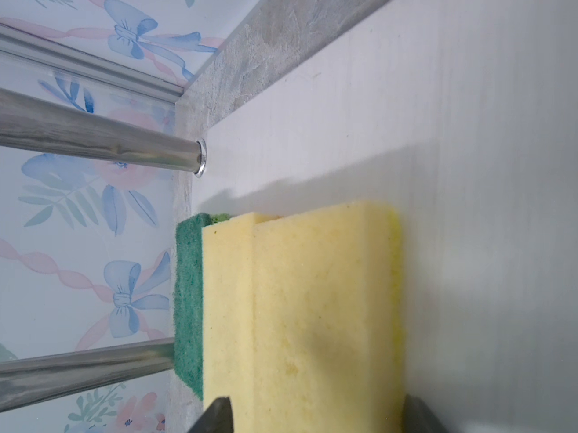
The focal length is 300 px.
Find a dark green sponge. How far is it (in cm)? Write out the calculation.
Location: (187, 296)
Edges: (180, 378), (204, 213)
Size in the image = √((204 - 180)² + (378 - 213)²) = 167 px
True size ≈ 12.5 cm
Distance from the camera = focal length × true size / size in the image = 300 × 12.5 / 167 = 22.5 cm
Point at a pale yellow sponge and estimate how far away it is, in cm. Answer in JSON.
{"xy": [328, 340], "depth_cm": 9.9}
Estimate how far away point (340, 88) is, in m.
0.126
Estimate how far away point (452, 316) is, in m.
0.088
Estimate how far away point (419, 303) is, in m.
0.097
